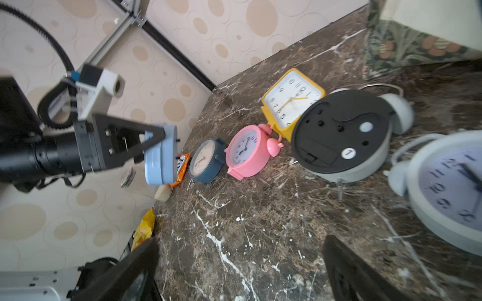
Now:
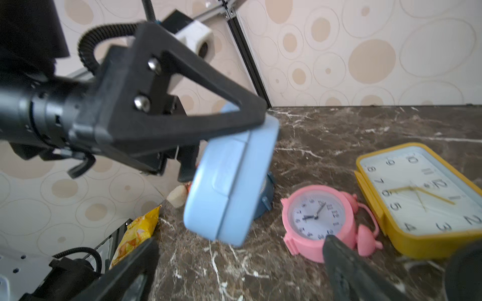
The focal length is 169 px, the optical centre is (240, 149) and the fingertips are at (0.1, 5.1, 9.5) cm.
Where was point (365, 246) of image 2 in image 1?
[273, 149]
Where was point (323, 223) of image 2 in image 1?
[250, 150]
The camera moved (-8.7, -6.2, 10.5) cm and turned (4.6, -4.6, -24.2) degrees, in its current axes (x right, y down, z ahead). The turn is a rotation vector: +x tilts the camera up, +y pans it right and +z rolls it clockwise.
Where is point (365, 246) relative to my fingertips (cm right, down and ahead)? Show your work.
In image 1: (273, 149)
Lens distortion: small
Corrected for the turn = (273, 149) rotated by (-4.6, 4.6, 24.2) degrees = (281, 179)
Disparity in x = 281 - 365 = -84 px
Pixels from centre = 281 - 240 = 41 px
Depth = (focal length · move right - pixels from centre · move ahead) / disparity = (169 · (-8.7) - 41 · 10.5) / (-84) = (-1470.3 - 430.5) / (-84) = -1900.8 / (-84) = 22.6 cm
Right of the camera ≈ 16.9 cm
Down from the camera ≈ 12.1 cm
From the fingertips = (right, down, depth) - fingertips = (16.9, 12.1, 22.6) - (0.1, 5.1, 9.5) = (16.8, 7.0, 13.1) cm
If I closed now, would that point be between the fingertips? no
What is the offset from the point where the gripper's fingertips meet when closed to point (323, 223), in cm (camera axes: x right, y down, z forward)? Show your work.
In image 1: (250, 150)
Lens distortion: small
Corrected for the turn = (250, 150) rotated by (-4.6, 4.6, 24.2) degrees = (259, 170)
Disparity in x = 259 - 323 = -64 px
Pixels from centre = 259 - 240 = 19 px
Depth = (focal length · move right - pixels from centre · move ahead) / disparity = (169 · (-8.7) - 19 · 10.5) / (-64) = (-1470.3 - 199.5) / (-64) = -1669.8 / (-64) = 26.1 cm
Right of the camera ≈ 12.9 cm
Down from the camera ≈ 10.8 cm
From the fingertips = (right, down, depth) - fingertips = (12.9, 10.8, 26.1) - (0.1, 5.1, 9.5) = (12.8, 5.7, 16.6) cm
If I closed now, would that point be between the fingertips? no
